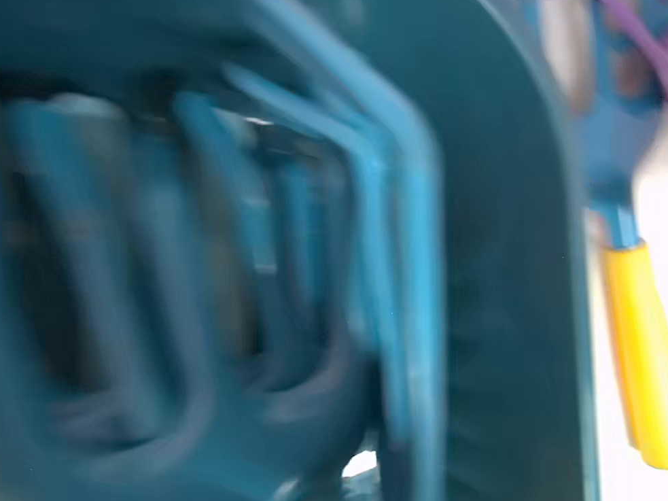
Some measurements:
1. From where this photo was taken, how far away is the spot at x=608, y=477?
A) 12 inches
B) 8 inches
B
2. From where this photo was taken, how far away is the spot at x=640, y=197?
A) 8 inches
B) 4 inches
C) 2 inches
A
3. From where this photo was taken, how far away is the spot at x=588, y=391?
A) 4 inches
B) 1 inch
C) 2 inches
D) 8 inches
A
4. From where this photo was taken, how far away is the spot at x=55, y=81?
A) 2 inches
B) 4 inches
B
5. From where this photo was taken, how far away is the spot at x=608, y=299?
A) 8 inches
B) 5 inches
A
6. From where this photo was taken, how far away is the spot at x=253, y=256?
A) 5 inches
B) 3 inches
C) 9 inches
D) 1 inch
A
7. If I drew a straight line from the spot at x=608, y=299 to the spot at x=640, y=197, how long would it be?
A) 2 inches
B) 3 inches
A
